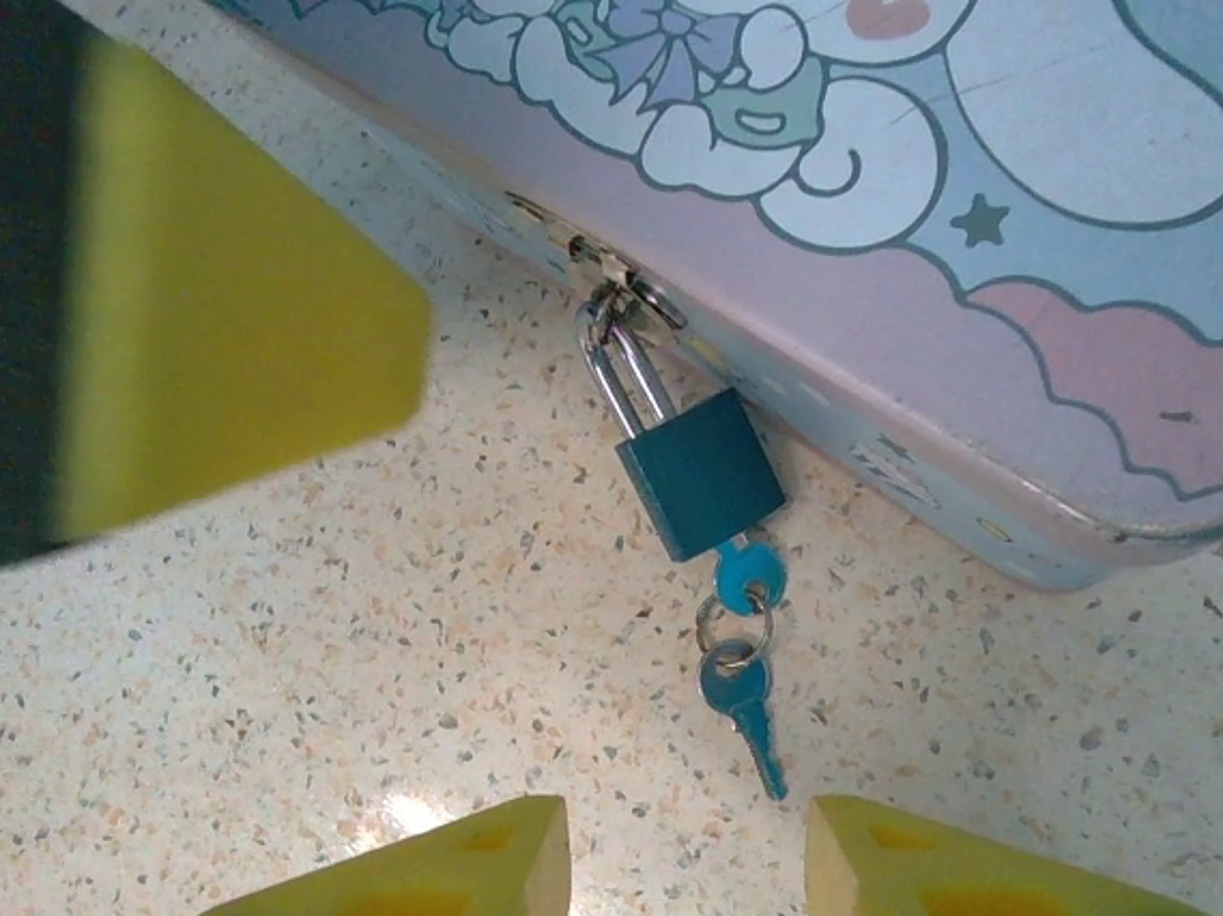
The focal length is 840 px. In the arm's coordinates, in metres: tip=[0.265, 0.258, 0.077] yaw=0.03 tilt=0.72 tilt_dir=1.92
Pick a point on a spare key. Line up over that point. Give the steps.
Spare key: pixel (755, 730)
Spot straight below the gripper: (781, 787)
Offset right in the image: about -0.005 m
Offset up in the image: about 0.010 m
Image right, in the arm's axes = (cos(yaw), sin(yaw)) = (cos(0.03), sin(0.03)) = (1.000, 0.030)
Image up, in the arm's axes = (-sin(yaw), cos(yaw)) = (-0.030, 1.000)
Move = offset right * image right + offset up * image up = -0.005 * (1.000, 0.030) + 0.010 * (-0.030, 1.000) = (-0.005, 0.010) m
Goal = tip + move = (0.265, 0.258) + (-0.005, 0.010) = (0.260, 0.268) m
Distance to move = sqrt((-0.005)^2 + 0.010^2) = 0.011 m
Lined up to begin with (within 0.02 m)? 0.011 < 0.02, so yes
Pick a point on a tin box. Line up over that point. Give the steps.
Tin box: pixel (1015, 259)
Spot straight below the gripper: (781, 787)
Offset right in the image: about 0.039 m
Offset up in the image: about 0.059 m
Image right, in the arm's axes = (cos(yaw), sin(yaw)) = (cos(0.03), sin(0.03)) = (1.000, 0.030)
Image up, in the arm's axes = (-sin(yaw), cos(yaw)) = (-0.030, 1.000)
Move = offset right * image right + offset up * image up = 0.039 * (1.000, 0.030) + 0.059 * (-0.030, 1.000) = (0.037, 0.060) m
Goal = tip + move = (0.265, 0.258) + (0.037, 0.060) = (0.302, 0.318) m
Distance to move = sqrt(0.037^2 + 0.060^2) = 0.070 m
Lined up to begin with (within 0.02 m)? 0.070 >= 0.02, so no
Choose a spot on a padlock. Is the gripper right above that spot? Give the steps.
Padlock: pixel (697, 476)
Spot straight below the gripper: (781, 787)
Offset right in the image: about -0.010 m
Offset up in the image: about 0.055 m
Image right, in the arm's axes = (cos(yaw), sin(yaw)) = (cos(0.03), sin(0.03)) = (1.000, 0.030)
Image up, in the arm's axes = (-sin(yaw), cos(yaw)) = (-0.030, 1.000)
Move = offset right * image right + offset up * image up = -0.010 * (1.000, 0.030) + 0.055 * (-0.030, 1.000) = (-0.012, 0.055) m
Goal = tip + move = (0.265, 0.258) + (-0.012, 0.055) = (0.253, 0.313) m
Distance to move = sqrt((-0.012)^2 + 0.055^2) = 0.056 m
Lined up (within 0.02 m)? 0.056 >= 0.02, so no
